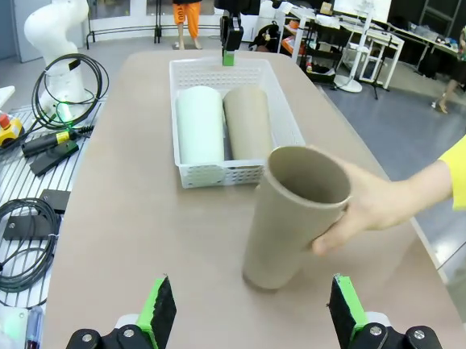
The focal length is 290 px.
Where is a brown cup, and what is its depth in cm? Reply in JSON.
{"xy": [281, 217], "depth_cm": 25.1}
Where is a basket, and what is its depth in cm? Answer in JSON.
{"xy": [206, 72], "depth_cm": 56.7}
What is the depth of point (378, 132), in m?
2.410
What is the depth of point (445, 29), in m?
3.816
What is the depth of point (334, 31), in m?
2.561
